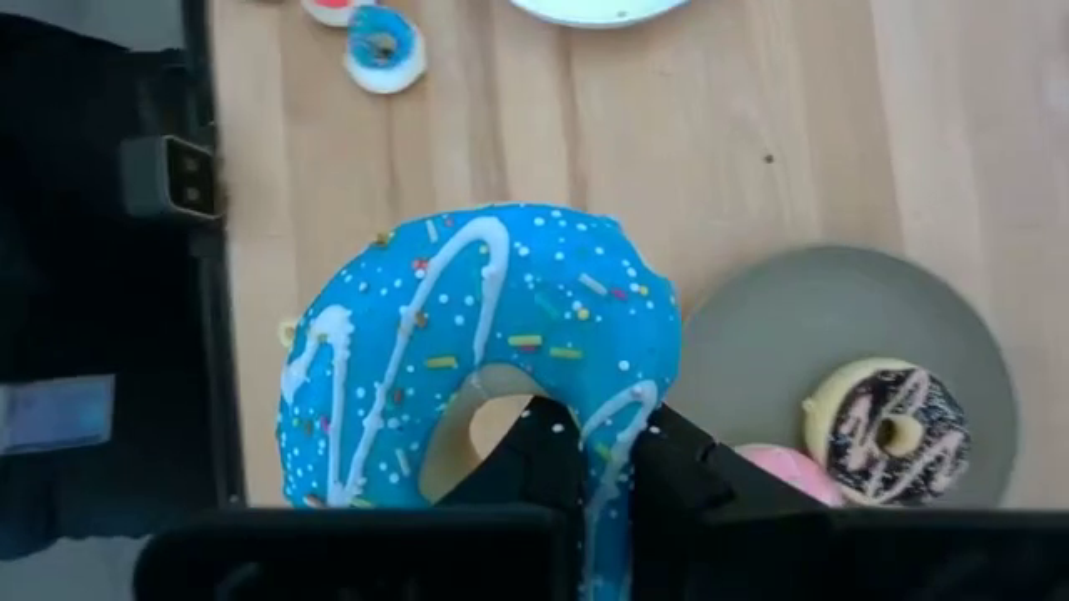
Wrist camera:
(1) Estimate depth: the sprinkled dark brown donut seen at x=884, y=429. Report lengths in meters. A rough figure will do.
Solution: 0.30 m.
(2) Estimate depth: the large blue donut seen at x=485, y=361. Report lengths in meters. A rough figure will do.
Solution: 0.09 m.
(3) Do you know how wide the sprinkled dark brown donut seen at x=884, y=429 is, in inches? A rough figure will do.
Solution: 3 in.
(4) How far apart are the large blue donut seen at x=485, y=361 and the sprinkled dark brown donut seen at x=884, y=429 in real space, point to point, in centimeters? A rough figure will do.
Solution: 30 cm.
